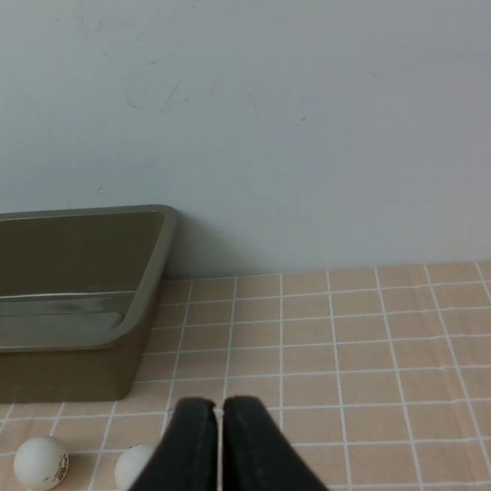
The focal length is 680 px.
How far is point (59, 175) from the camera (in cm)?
70.5
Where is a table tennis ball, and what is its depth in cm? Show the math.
Position in the image: (40, 466)
Endpoints: (13, 463), (68, 463)
Size in the image = 68 − 13 = 55 px
Actual size ≈ 3.9 cm
Depth = focal length × actual size ÷ size in the image = 680 × 3.9 ÷ 55 = 48.2 cm
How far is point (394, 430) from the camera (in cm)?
51.6
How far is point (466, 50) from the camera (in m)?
0.58
